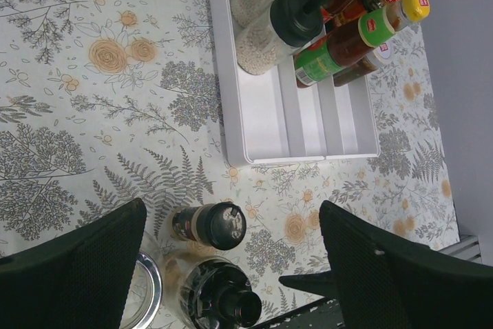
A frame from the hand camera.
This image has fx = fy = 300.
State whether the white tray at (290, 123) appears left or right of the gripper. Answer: right
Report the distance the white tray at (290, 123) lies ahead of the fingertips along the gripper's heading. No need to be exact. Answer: about 25 cm
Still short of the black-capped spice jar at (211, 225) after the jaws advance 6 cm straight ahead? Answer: no
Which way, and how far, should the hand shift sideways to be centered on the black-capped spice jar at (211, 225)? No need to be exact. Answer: left: 2 cm
